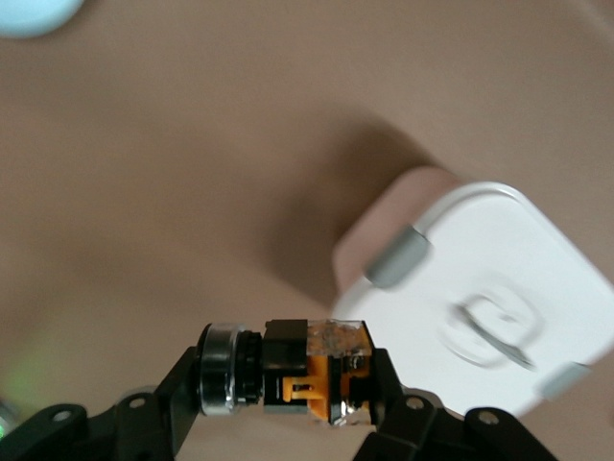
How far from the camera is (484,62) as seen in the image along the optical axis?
428 mm

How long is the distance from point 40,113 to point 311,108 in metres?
0.290

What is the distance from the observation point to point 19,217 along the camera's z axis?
439 mm

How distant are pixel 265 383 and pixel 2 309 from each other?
54.0cm

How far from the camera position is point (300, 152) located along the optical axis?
1.474 feet

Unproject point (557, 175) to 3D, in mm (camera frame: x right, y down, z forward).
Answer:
(344, -82, 511)

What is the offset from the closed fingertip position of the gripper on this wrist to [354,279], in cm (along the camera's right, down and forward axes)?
(5.5, -1.7, 21.3)

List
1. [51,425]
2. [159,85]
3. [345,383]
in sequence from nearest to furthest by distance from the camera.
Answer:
[51,425]
[345,383]
[159,85]

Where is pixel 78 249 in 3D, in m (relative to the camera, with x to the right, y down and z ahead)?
(-0.294, 0.018, 0.468)

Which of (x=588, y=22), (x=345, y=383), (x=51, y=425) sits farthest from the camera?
(x=588, y=22)

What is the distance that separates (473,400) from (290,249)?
0.304 metres

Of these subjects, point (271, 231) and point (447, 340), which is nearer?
point (447, 340)

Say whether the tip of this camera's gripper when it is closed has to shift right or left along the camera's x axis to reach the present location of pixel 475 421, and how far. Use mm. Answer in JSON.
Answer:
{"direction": "right", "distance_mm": 56}

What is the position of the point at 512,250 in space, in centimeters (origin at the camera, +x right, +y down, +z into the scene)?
(20.1, 1.5, 36.6)

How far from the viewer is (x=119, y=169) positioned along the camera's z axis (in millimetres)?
430

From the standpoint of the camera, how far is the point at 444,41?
1.352 feet

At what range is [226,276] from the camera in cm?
51.6

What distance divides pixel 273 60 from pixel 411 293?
0.284m

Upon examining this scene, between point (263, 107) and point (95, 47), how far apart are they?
17.6cm

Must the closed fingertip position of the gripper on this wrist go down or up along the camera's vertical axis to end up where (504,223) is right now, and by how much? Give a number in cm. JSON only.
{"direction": "up", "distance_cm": 7.3}

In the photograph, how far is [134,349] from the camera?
55.3cm

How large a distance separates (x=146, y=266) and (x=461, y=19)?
1.582 feet

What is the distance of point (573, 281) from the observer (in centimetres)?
39.8

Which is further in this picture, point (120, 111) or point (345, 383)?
point (120, 111)

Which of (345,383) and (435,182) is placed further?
(435,182)

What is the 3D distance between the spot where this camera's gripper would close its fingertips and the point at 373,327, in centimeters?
23.3

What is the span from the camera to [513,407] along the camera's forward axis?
48.0cm
